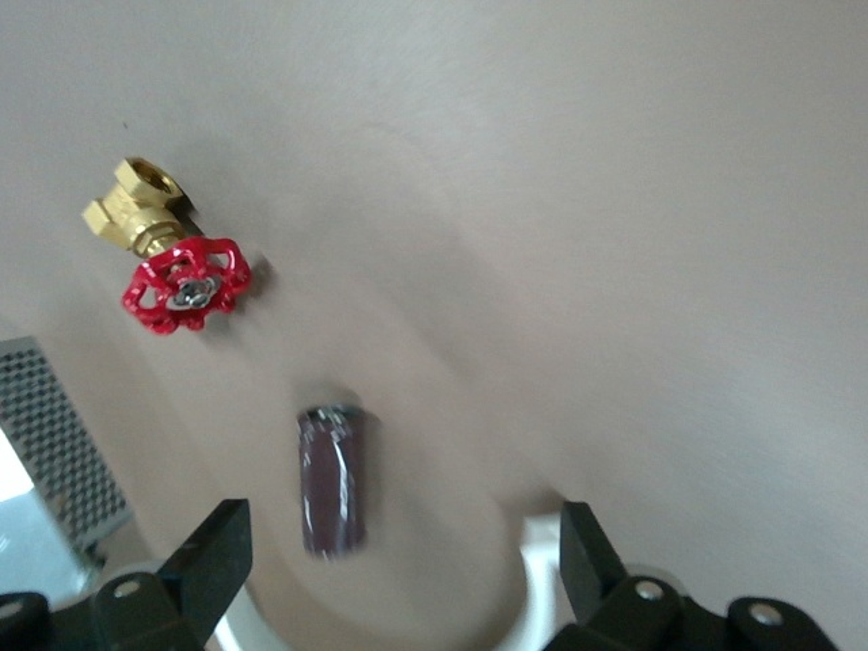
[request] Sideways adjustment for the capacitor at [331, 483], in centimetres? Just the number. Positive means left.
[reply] +3.6
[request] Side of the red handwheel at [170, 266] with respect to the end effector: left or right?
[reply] left
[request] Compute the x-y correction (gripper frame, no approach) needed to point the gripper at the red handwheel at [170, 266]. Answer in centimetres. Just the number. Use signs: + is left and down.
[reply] [+9.3, -8.4]
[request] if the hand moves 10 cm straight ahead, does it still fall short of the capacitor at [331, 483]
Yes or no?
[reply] No
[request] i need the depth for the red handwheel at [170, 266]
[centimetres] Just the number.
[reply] 20.1
